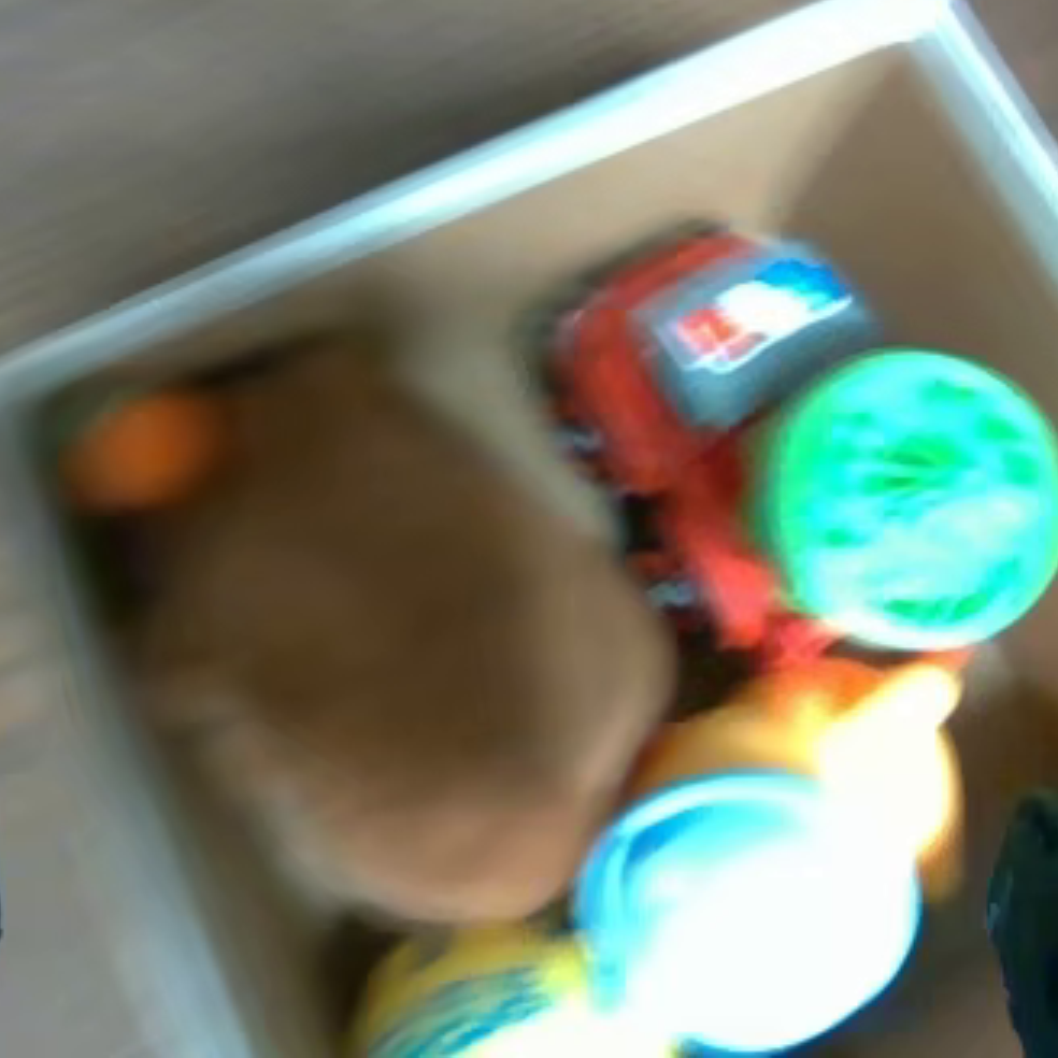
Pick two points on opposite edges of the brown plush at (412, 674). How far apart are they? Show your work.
True size ≈ 9.3 cm
Edges: (200, 494), (596, 830)
Size in the image = √((596 − 200)² + (830 − 494)²) = 519 px
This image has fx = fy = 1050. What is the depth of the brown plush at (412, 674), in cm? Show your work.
Depth = focal length × true size ÷ size in the image = 1050 × 9.3 ÷ 519 = 18.8 cm
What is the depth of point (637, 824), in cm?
18.0
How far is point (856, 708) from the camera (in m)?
0.199
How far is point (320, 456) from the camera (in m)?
0.191
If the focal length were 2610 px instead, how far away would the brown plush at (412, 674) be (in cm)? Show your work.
Depth = focal length × true size ÷ size in the image = 2610 × 9.3 ÷ 519 = 46.8 cm
